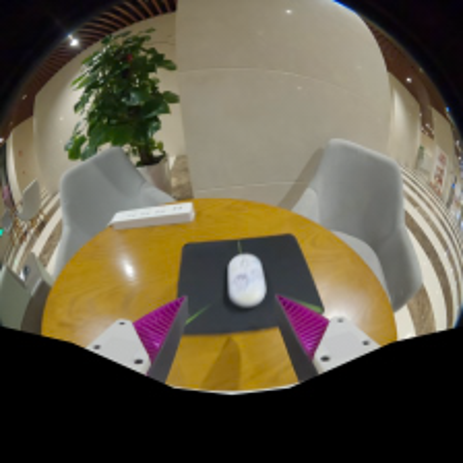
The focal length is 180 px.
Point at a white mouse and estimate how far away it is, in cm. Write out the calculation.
Position in the image: (247, 278)
Endpoints: (228, 281), (263, 281)
Size in pixels = 263 - 228 = 35 px
Real size ~ 5.7 cm
Depth = focal length * real size / size in pixels = 180 * 5.7 / 35 = 29.3 cm
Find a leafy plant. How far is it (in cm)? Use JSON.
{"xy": [118, 104], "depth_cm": 84.2}
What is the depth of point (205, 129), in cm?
71.1
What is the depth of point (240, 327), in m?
0.249
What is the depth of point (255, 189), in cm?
97.3
